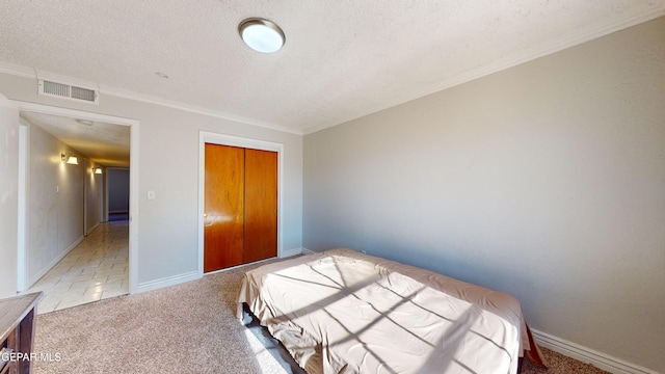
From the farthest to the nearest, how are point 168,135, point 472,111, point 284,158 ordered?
point 284,158 > point 168,135 > point 472,111

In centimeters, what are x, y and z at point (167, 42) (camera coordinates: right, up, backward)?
(-127, 112, -174)

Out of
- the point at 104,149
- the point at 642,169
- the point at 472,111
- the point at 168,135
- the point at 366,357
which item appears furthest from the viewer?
the point at 104,149

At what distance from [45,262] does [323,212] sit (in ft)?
13.5

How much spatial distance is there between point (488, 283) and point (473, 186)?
35.6 inches

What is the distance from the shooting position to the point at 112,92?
2564 mm

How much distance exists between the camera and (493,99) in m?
2.06

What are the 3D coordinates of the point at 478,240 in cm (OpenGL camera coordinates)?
(139, -51, -215)

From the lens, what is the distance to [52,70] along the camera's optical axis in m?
2.15

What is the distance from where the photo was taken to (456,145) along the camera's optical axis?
7.52 ft

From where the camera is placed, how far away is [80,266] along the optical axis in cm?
353

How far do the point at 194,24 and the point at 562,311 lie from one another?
343 cm

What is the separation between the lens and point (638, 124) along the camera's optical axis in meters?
1.47

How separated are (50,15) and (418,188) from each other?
3259 mm

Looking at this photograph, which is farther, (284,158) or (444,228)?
(284,158)

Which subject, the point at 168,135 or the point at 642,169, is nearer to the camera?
the point at 642,169

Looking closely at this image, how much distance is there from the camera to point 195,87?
2.52 m

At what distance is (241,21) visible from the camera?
5.05 ft

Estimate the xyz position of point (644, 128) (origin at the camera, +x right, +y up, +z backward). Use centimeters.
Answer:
(201, 38, -145)

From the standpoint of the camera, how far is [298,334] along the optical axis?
4.55 ft

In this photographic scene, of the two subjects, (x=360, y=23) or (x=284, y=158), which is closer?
(x=360, y=23)

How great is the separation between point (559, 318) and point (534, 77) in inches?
75.7

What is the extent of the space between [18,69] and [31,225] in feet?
6.63
